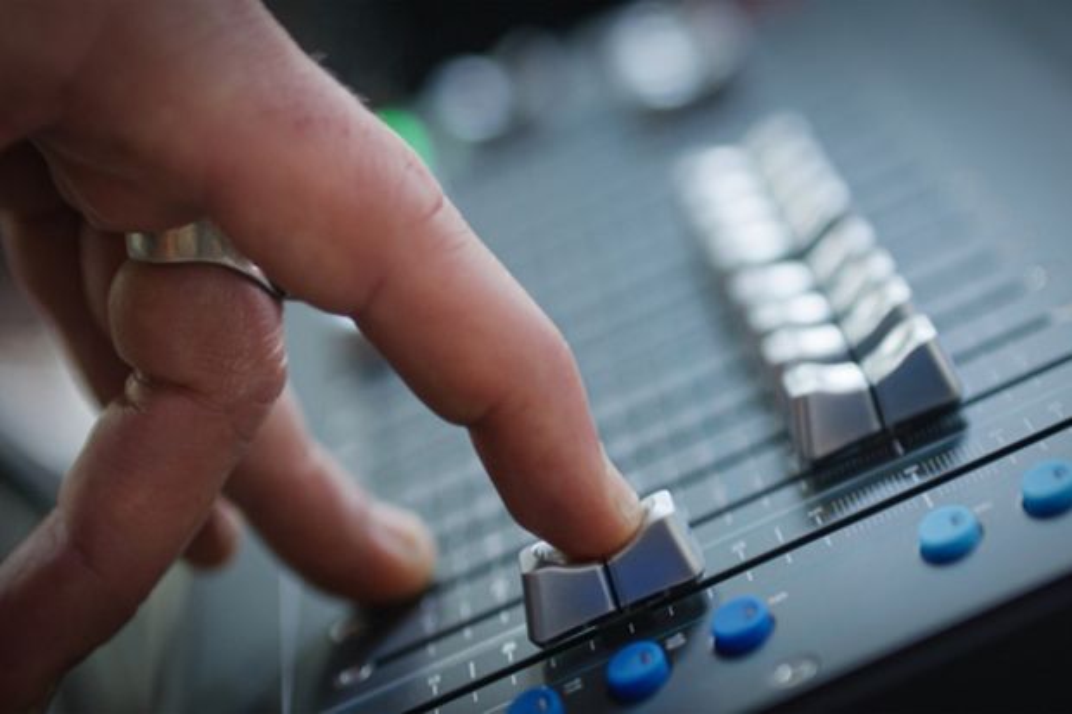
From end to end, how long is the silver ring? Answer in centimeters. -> Around 2.1 cm.
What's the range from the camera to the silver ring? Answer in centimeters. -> Around 26.8 cm.
